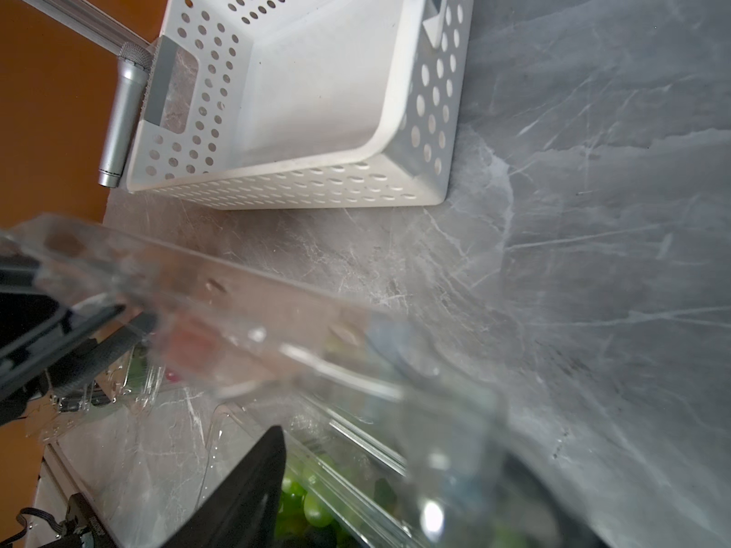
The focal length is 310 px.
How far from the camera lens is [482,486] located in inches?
6.12

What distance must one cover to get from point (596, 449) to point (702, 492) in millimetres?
34

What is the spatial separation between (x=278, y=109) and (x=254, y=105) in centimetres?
4.6

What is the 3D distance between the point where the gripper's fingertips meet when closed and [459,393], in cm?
8.9

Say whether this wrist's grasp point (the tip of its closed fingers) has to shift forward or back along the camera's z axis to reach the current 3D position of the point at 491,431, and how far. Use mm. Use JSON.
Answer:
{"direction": "forward", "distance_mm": 63}

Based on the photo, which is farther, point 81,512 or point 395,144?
point 81,512

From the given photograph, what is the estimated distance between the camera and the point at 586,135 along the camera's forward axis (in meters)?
0.150

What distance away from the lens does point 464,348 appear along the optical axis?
0.174 meters

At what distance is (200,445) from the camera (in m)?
0.317

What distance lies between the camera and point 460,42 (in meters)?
0.179

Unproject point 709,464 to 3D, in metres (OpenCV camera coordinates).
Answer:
(0.133, 0.068, 0.111)

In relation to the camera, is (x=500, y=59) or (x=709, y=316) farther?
(x=500, y=59)

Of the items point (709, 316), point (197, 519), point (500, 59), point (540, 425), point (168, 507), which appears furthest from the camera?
point (168, 507)

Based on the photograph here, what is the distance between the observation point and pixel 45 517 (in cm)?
47.5

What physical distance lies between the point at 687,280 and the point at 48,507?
34.56 inches

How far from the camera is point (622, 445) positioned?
127 millimetres

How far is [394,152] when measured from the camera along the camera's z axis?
0.130m

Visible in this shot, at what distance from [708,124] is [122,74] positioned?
2.474 feet

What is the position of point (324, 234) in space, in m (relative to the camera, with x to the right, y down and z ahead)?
(-0.033, -0.031, 0.255)

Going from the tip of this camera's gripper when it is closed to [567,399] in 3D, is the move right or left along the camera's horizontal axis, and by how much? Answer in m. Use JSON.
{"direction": "right", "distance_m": 0.090}

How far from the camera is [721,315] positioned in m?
0.114

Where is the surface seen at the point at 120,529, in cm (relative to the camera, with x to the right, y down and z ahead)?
(-29.0, 28.4, 39.2)

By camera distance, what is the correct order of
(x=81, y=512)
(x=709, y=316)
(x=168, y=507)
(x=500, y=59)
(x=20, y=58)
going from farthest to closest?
(x=20, y=58), (x=81, y=512), (x=168, y=507), (x=500, y=59), (x=709, y=316)

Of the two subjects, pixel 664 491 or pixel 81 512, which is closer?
pixel 664 491

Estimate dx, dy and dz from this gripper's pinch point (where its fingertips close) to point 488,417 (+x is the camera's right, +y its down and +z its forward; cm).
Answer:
(5.9, 2.2, 6.5)

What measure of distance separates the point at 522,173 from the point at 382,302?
0.372ft

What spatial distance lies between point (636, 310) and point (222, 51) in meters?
0.423
